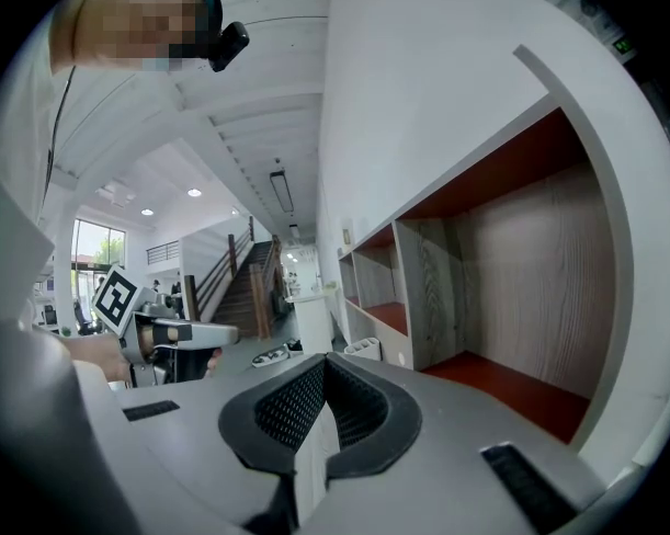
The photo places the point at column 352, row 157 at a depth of 76.7 cm.
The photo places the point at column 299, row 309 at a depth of 155.2 cm.
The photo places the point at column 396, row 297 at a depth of 56.8 cm.
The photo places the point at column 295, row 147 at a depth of 183.1 cm.
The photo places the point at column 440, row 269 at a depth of 26.8 cm.
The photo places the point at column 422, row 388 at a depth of 6.3 cm.
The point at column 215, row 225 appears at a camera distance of 384.4 cm.
